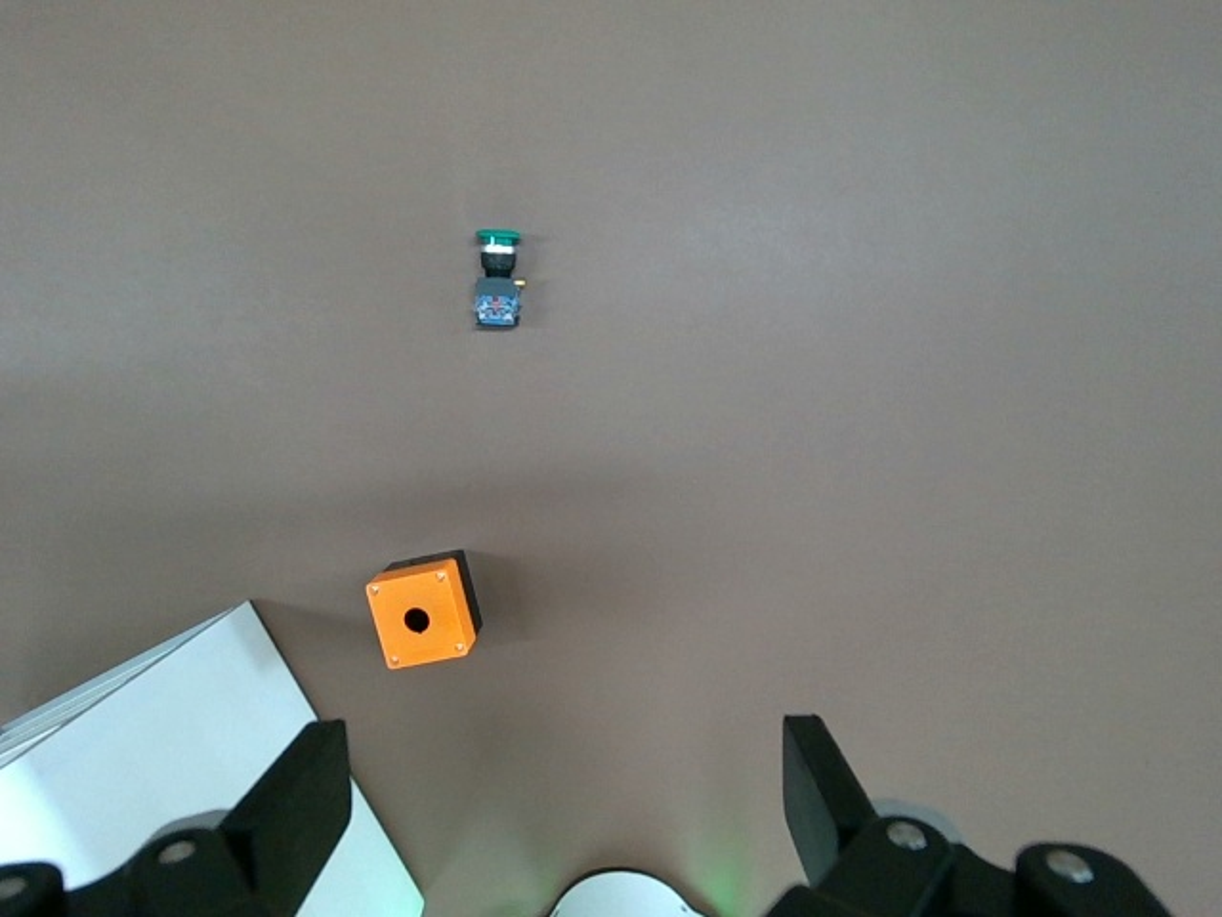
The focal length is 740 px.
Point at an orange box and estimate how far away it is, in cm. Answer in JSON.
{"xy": [422, 600], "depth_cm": 61.9}
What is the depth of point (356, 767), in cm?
71.5
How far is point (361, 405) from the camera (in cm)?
65.5
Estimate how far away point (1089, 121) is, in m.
0.595
